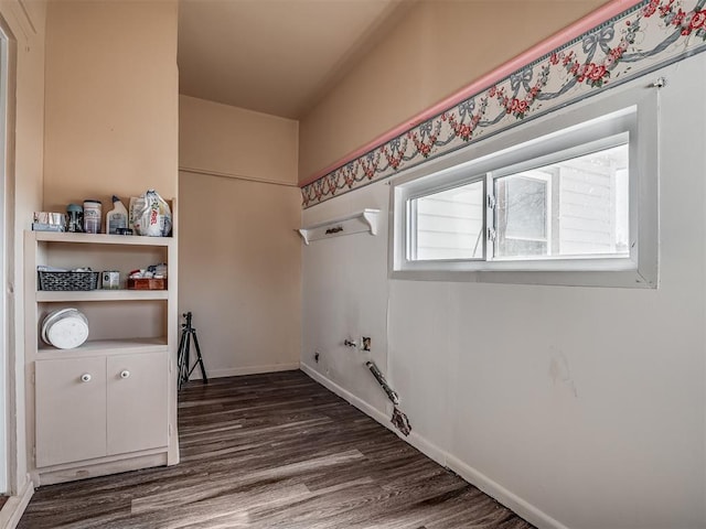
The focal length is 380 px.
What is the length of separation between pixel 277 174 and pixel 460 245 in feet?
8.23

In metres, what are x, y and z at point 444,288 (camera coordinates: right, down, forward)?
(0.51, 0.13, 2.17)

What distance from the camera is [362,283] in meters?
2.99

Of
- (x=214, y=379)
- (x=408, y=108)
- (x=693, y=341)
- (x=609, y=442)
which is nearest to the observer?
(x=693, y=341)

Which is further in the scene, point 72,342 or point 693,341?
point 72,342

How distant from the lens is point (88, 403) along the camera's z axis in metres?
1.97

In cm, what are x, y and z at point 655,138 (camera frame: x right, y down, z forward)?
(99, -41, 126)

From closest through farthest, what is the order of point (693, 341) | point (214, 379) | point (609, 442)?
point (693, 341)
point (609, 442)
point (214, 379)

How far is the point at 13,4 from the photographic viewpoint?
66.2 inches

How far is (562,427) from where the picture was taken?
1.55 metres

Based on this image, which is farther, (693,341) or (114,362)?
(114,362)

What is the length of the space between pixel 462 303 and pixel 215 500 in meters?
1.54

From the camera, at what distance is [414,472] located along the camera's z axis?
2078mm

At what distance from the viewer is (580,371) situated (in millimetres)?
1481

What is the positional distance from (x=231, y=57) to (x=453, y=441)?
10.4ft

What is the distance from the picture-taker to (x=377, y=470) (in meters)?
2.10

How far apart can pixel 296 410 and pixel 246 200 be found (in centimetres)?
219

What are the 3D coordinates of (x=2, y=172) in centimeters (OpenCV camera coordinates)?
(-154, -41, 169)

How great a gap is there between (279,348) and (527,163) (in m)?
3.14

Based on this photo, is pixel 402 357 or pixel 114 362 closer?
pixel 114 362

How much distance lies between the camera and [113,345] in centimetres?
209

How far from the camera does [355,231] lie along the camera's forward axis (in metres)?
3.07

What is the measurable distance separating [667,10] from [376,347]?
7.46 feet
